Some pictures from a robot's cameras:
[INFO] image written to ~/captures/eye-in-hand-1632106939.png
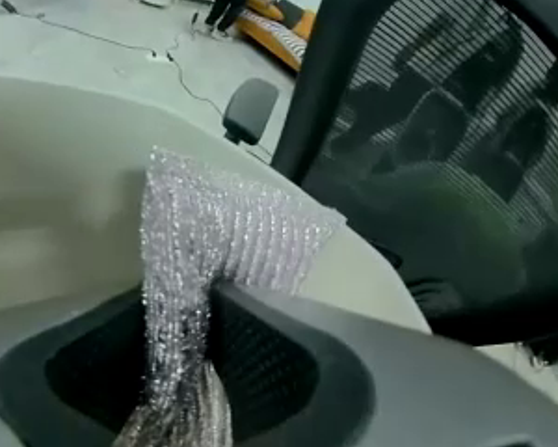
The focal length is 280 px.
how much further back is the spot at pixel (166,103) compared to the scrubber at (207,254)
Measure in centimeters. It's 138.5 centimeters deeper.
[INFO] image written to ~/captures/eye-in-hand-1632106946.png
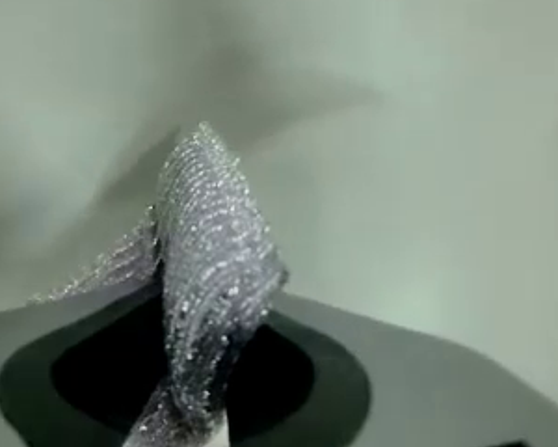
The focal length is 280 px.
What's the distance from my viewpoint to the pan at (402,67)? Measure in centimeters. 12.4 centimeters from the camera.
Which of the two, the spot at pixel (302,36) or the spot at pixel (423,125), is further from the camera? I'd go with the spot at pixel (423,125).
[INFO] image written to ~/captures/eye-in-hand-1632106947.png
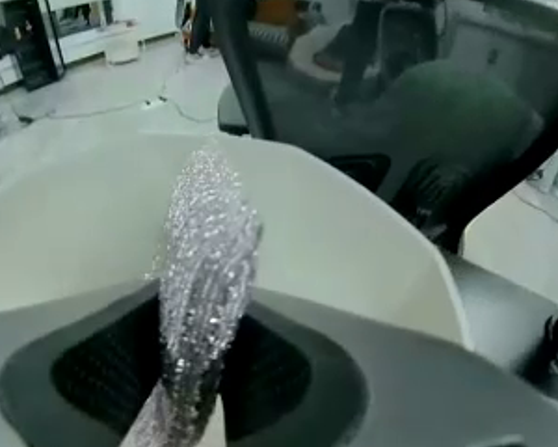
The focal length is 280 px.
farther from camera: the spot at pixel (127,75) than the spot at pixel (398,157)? Yes
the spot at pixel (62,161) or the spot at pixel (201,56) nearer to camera I'd say the spot at pixel (62,161).
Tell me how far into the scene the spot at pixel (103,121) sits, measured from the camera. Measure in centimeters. I'd say 175.5 centimeters.
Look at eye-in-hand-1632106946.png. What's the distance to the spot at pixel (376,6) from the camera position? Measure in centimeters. 11.0 centimeters or so.
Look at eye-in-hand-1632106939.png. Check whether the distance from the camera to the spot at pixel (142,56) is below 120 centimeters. No
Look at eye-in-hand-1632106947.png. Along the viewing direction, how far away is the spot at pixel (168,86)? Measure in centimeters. That's 222.3 centimeters.
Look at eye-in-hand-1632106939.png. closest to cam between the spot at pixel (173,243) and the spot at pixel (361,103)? The spot at pixel (173,243).
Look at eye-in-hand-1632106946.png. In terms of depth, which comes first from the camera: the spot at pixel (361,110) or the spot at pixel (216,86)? The spot at pixel (216,86) is closer.
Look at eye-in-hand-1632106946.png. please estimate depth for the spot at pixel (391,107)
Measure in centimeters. Around 12.9 centimeters.
